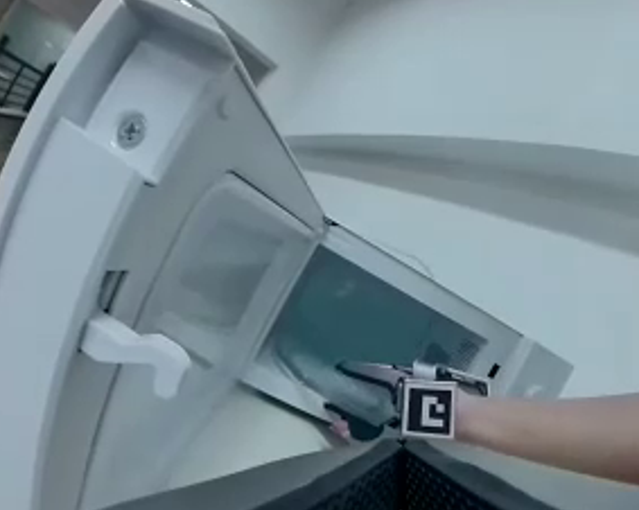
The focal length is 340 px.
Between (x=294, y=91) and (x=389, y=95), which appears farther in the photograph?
(x=294, y=91)

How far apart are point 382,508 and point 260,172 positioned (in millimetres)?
127

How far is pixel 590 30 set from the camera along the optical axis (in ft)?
2.383

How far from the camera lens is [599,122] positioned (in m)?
0.602

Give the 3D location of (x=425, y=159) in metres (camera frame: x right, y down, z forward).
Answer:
(0.413, -0.391, 1.290)

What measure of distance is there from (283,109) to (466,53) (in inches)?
76.99

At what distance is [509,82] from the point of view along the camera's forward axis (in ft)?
2.970

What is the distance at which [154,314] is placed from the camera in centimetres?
11.3

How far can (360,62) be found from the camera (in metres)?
2.000

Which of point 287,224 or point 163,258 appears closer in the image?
point 163,258

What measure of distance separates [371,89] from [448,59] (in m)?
0.489

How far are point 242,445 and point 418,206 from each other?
3.537 feet

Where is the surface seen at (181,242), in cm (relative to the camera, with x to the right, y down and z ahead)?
(-4.2, -0.4, 10.4)

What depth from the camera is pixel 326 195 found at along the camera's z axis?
1.869 meters

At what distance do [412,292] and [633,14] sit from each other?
1114mm

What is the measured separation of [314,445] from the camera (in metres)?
0.395

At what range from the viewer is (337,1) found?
306.0 cm

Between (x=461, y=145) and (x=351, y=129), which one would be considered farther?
(x=351, y=129)

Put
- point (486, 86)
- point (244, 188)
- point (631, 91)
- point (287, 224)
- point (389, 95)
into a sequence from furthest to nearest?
1. point (389, 95)
2. point (486, 86)
3. point (631, 91)
4. point (287, 224)
5. point (244, 188)

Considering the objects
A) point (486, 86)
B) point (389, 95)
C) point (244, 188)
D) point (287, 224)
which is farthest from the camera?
point (389, 95)

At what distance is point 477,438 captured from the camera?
11.51 inches

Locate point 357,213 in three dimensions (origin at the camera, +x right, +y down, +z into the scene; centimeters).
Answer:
(17.0, -19.1, 153.4)

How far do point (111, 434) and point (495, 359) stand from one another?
47.1 cm
